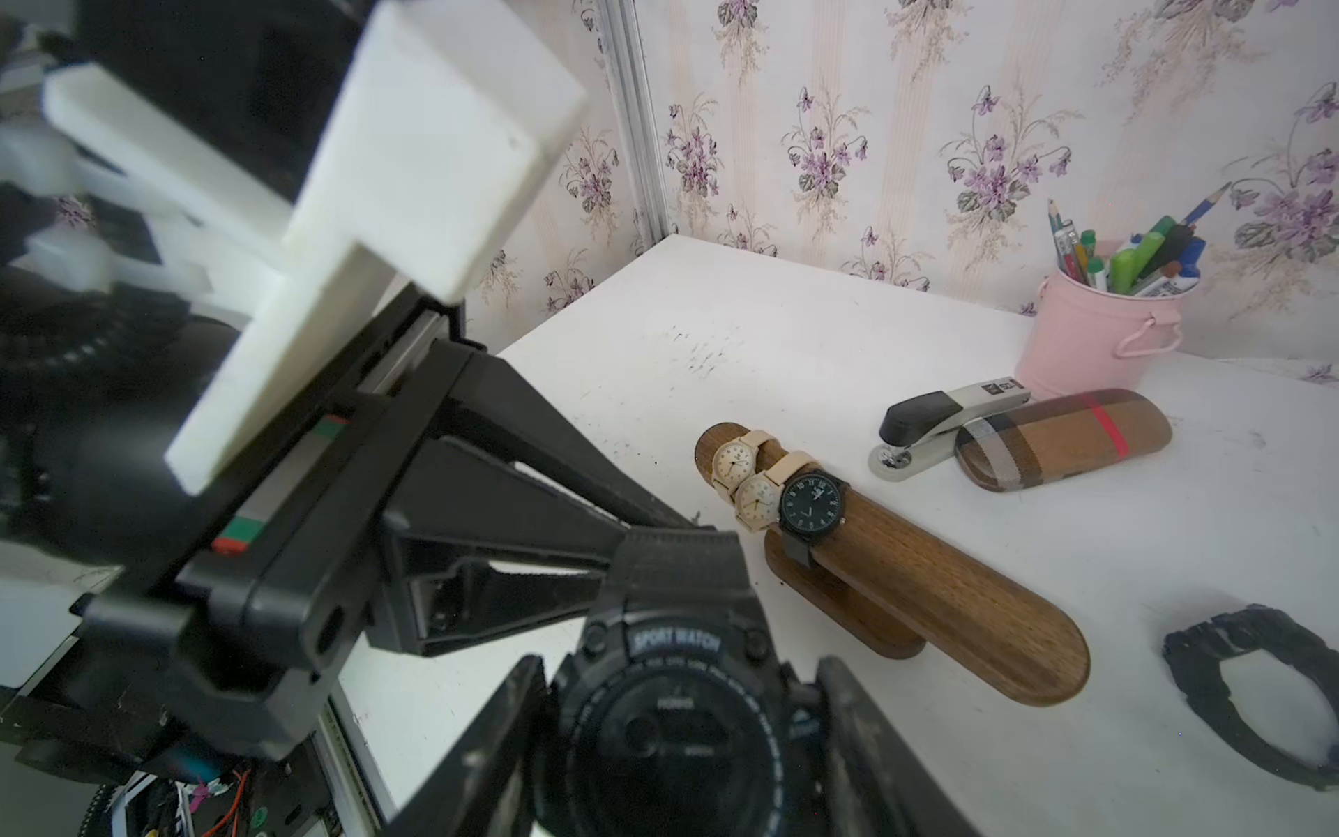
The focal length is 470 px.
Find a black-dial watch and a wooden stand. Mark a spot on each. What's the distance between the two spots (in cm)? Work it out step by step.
Black-dial watch: pixel (816, 492), depth ~ 31.1 cm
Wooden stand: pixel (895, 585), depth ~ 27.3 cm
Offset in the image plane ~ 5.6 cm
Depth offset = 31.1 - 27.3 = 3.8 cm
Distance = sqrt(offset in the image plane**2 + depth offset**2) = sqrt(5.6**2 + 3.8**2) = 6.8 cm
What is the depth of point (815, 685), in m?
0.090
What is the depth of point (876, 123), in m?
0.571
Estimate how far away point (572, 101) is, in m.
0.063
